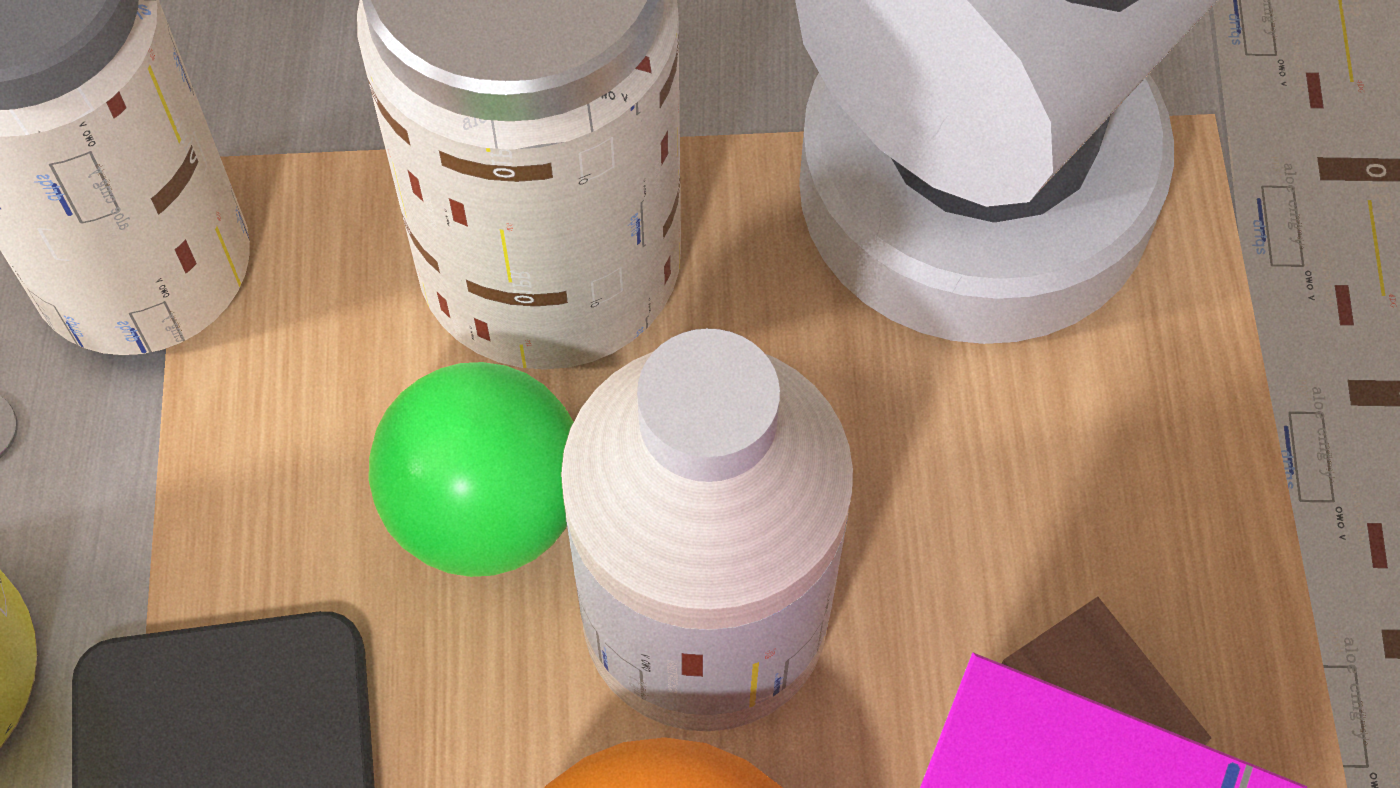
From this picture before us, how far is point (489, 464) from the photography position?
0.50m

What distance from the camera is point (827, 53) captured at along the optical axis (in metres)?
0.51

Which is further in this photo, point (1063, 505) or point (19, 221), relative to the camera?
point (1063, 505)

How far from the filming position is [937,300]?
55.8 centimetres

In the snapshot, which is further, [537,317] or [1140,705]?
[537,317]

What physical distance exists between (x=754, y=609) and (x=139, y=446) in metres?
0.21

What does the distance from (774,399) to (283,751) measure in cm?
18.2

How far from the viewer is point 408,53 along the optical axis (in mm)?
454

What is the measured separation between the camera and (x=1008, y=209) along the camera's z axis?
55.2 centimetres

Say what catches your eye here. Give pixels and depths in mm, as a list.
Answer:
- ball (472,469): 503 mm

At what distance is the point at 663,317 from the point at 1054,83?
159mm

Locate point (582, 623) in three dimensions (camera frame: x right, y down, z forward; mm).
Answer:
(-31, 61, 532)

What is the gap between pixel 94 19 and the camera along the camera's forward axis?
460 millimetres

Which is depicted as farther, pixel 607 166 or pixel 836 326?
pixel 836 326

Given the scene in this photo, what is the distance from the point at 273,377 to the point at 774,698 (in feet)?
0.57

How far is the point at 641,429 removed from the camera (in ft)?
1.40

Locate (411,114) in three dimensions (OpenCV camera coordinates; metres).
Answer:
(-0.068, -0.065, 0.470)

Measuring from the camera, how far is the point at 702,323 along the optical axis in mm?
583
